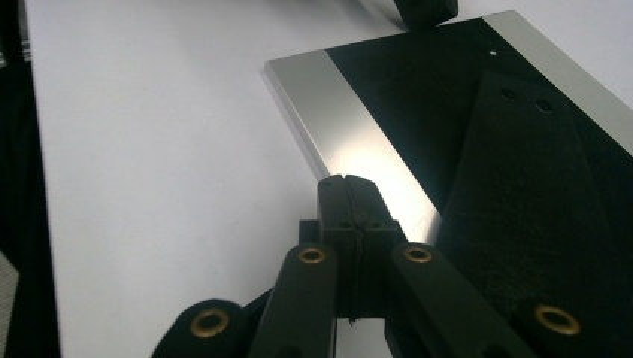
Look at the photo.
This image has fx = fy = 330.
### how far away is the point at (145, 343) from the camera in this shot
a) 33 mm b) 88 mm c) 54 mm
b)

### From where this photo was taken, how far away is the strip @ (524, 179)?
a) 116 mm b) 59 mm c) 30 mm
a)

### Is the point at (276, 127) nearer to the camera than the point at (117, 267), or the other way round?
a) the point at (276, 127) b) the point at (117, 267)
b)

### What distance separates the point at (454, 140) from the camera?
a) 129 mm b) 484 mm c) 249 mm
a)

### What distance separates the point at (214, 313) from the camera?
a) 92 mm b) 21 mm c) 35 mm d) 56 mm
d)

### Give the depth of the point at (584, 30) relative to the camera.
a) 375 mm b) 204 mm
b)

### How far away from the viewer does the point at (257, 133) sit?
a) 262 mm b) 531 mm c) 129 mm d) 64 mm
c)

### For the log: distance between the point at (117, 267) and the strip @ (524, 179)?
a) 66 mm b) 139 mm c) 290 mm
b)

